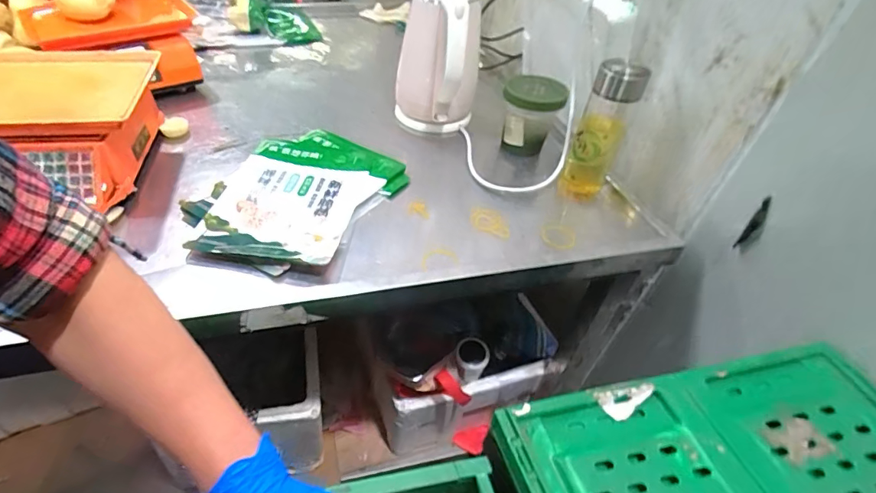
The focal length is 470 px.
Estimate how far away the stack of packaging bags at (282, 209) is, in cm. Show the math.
Endpoints: (184, 245), (405, 167)
True size: about 35.4 cm
Size in pixels = sqrt((405 - 184)^2 + (245 - 167)^2) = 234 px
Distance = focal length * true size / size in pixels = 470 * 35.4 / 234 = 71.1 cm
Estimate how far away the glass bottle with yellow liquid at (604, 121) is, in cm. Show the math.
Endpoints: (627, 61), (573, 197)
True size: about 22.0 cm
Size in pixels = sqrt((627 - 573)^2 + (197 - 61)^2) = 146 px
Distance = focal length * true size / size in pixels = 470 * 22.0 / 146 = 70.8 cm
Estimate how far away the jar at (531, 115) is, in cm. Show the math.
Endpoints: (534, 74), (534, 156)
True size: about 14.4 cm
Size in pixels = 156 - 74 = 82 px
Distance = focal length * true size / size in pixels = 470 * 14.4 / 82 = 82.5 cm
